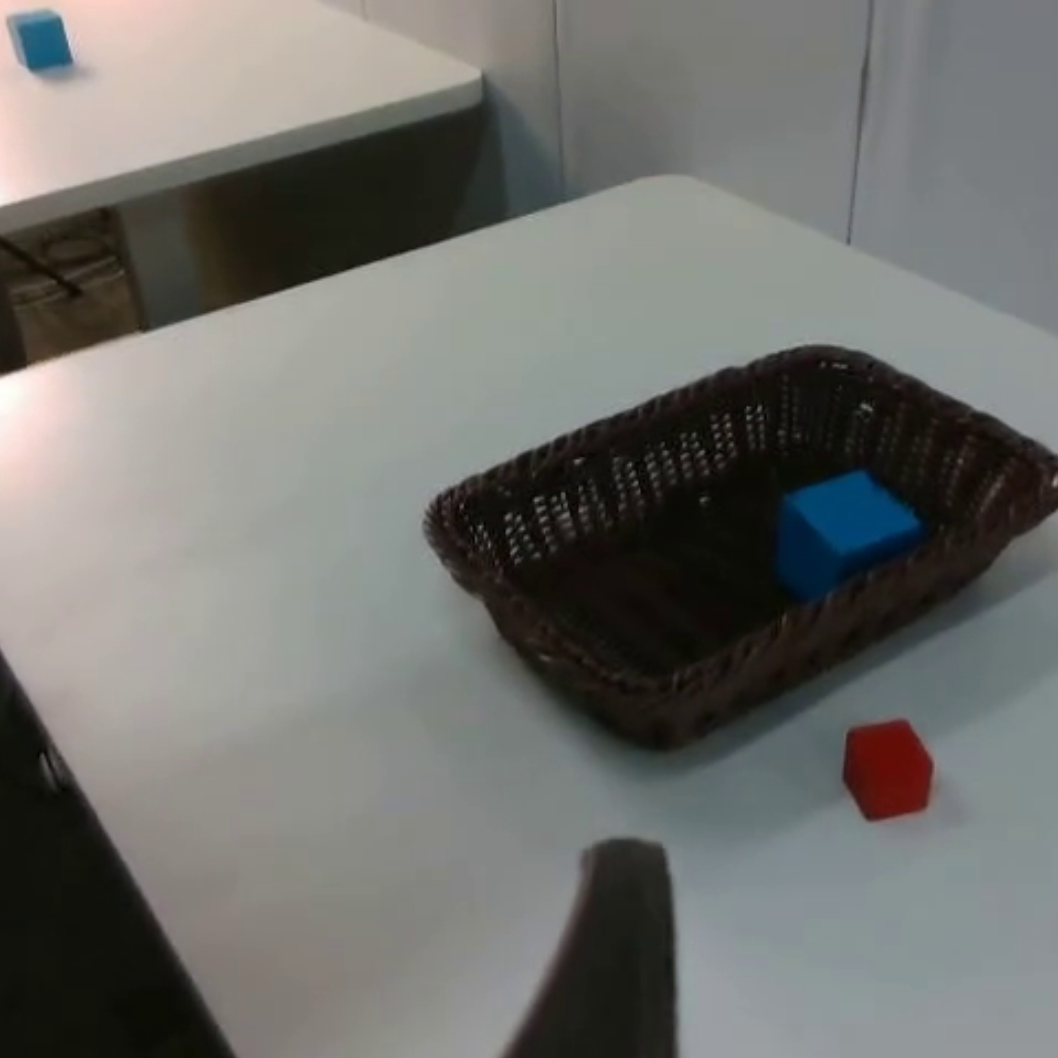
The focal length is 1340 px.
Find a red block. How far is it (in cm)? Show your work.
Position in the image: (889, 771)
Endpoints: (879, 725), (897, 814)
Size in pixels = √((897 - 879)² + (814 - 725)²) = 91 px
Real size ≈ 3.8 cm
Distance = focal length × real size / size in pixels = 1340 × 3.8 / 91 = 56.0 cm
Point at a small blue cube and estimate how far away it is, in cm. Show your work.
Position in the image: (844, 524)
Endpoints: (775, 561), (893, 496)
Size in pixels = √((893 - 775)² + (561 - 496)²) = 135 px
Real size ≈ 6.6 cm
Distance = focal length × real size / size in pixels = 1340 × 6.6 / 135 = 65.5 cm
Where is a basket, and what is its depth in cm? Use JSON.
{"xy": [612, 546], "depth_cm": 72.6}
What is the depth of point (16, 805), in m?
1.630
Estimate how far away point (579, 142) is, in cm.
129.1
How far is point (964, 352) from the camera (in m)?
0.911
